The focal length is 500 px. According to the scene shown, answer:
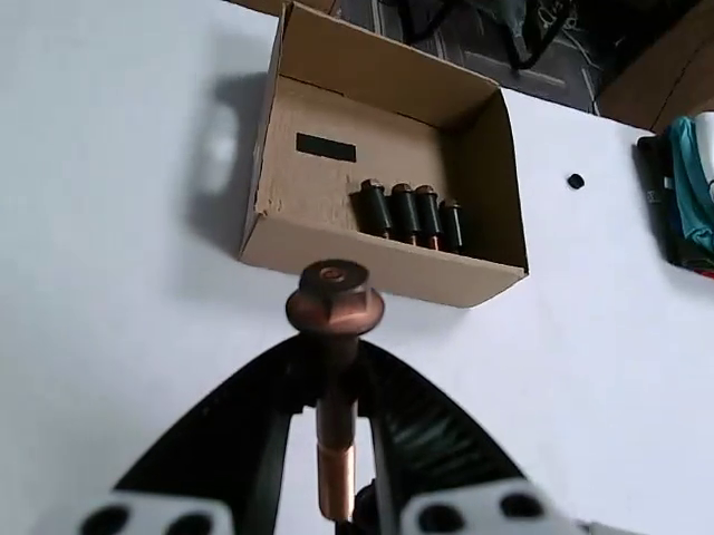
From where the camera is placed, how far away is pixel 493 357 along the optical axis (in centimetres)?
38.5

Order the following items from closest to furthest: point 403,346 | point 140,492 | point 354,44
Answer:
point 140,492
point 403,346
point 354,44

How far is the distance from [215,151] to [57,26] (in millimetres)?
149

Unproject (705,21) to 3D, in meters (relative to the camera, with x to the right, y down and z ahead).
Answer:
(1.228, -0.863, 1.758)

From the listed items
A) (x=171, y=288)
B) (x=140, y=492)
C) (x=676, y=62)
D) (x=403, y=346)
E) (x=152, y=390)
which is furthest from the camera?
(x=676, y=62)

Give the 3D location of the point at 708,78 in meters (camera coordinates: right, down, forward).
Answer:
(1.200, -0.642, 1.712)

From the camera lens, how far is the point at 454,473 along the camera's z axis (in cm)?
8.3

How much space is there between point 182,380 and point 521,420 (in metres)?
0.238

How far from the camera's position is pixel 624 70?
6.944 feet

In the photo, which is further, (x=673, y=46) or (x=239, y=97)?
(x=673, y=46)

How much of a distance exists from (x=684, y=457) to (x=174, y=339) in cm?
40.9

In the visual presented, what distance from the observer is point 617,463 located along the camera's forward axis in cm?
38.4

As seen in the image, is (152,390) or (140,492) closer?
(140,492)

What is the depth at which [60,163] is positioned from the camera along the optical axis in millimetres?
326

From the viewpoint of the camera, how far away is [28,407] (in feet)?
0.849

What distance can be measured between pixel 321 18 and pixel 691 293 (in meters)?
0.446

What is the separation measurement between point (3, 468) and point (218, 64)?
0.321 m

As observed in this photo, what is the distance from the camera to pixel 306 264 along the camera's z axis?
1.110 ft

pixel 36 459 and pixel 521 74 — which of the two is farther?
pixel 521 74

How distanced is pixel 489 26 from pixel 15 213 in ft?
7.188

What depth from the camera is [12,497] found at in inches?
9.41

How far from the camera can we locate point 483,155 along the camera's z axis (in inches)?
17.28

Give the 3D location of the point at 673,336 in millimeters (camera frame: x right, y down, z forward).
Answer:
(297, 66, 475)
